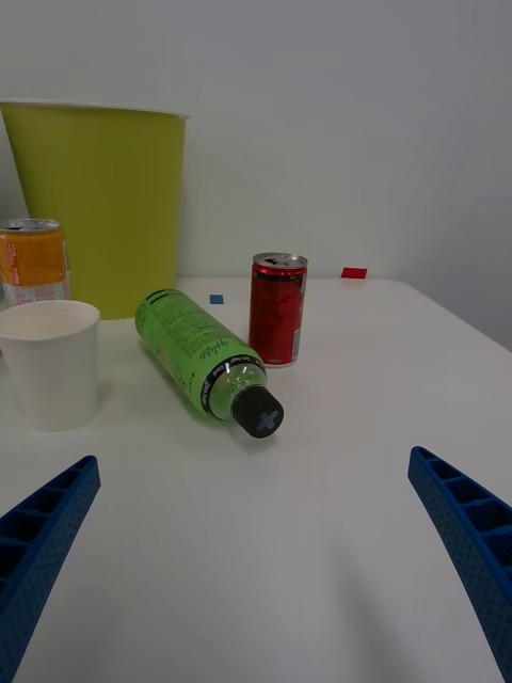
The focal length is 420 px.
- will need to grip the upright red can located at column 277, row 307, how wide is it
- About 5.0cm
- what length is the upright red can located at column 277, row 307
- About 11.2cm
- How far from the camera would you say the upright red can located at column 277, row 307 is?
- About 38.7cm
